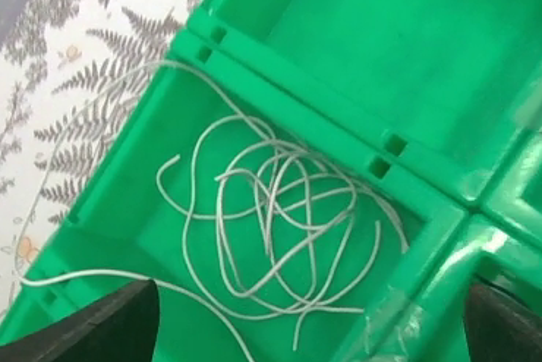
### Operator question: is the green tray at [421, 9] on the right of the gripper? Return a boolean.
true

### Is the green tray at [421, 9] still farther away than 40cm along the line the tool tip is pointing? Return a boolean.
false

